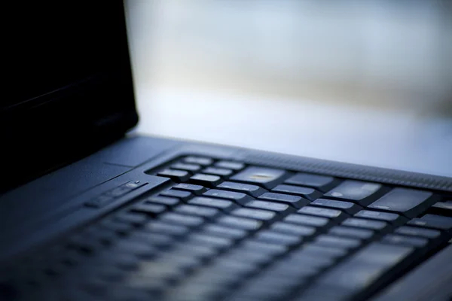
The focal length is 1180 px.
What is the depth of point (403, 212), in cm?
47.4
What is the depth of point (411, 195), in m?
0.49
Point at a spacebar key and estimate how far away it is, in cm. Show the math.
Position in the image: (366, 267)
Edges: (321, 286), (412, 247)
Apparent size = √((412 − 321)² + (286 − 247)²) = 99 px
Real size ≈ 3.6 cm
Depth = focal length × real size ÷ apparent size = 1180 × 3.6 ÷ 99 = 42.9 cm
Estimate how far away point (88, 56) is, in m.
0.55
